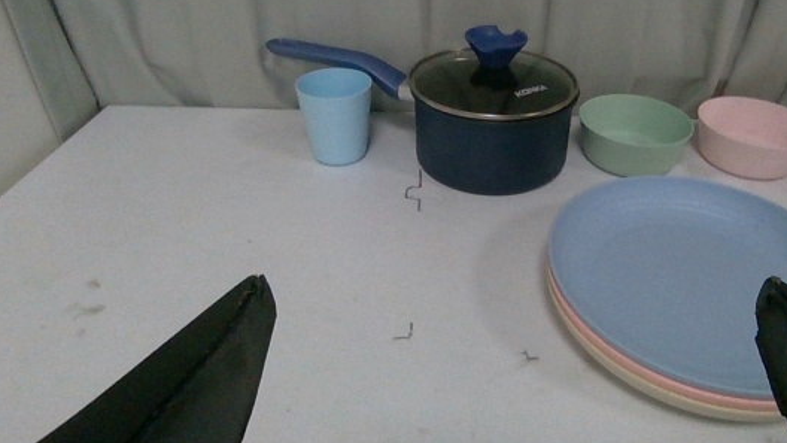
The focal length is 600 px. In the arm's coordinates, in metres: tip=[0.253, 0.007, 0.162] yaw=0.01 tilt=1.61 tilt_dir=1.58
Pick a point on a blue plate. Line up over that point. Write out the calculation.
Blue plate: at (662, 260)
Going straight down, the gripper lands: below the image
Error right in the image ≈ 0.176 m
Error up in the image ≈ 0.309 m
Image right, in the arm's axes = (cos(yaw), sin(yaw)) = (cos(0.01), sin(0.01)) = (1.000, 0.010)
Image up, in the arm's axes = (-sin(yaw), cos(yaw)) = (-0.010, 1.000)
Move = error right · image right + error up · image up = 0.176 · (1.000, 0.010) + 0.309 · (-0.010, 1.000) = (0.173, 0.311) m
Goal = tip + move = (0.253, 0.007) + (0.173, 0.311) = (0.426, 0.318) m
Distance to move = √(0.173² + 0.311²) = 0.356 m
Lined up before the move (within 0.02 m)? 0.356 ≥ 0.02, so no
